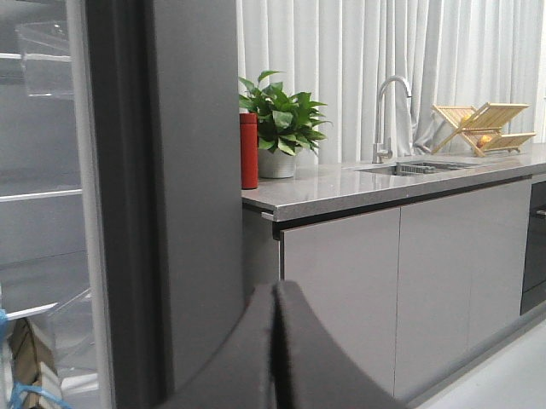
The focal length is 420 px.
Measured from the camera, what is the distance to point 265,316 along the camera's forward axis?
92 mm

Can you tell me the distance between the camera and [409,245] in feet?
4.762

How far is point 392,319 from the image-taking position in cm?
143.6

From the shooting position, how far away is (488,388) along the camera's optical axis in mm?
1740

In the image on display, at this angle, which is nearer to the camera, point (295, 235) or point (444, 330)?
point (295, 235)

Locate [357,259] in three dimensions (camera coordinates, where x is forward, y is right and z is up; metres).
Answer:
(1.303, 0.269, -0.201)

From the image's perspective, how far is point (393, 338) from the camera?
4.763ft

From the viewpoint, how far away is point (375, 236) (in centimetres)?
134.8

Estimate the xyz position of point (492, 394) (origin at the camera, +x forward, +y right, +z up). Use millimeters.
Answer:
(1705, 896, -804)

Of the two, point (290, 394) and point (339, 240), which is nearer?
point (290, 394)

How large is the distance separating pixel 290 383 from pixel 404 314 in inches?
60.17

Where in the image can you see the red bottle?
(248,152)

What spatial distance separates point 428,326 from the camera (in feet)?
5.148

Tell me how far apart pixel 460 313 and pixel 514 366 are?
1.607 ft

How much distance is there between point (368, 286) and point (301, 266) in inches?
11.56

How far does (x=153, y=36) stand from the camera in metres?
0.401

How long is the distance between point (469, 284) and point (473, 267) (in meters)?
0.070

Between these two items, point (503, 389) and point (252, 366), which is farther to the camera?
point (503, 389)

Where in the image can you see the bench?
[384, 181]
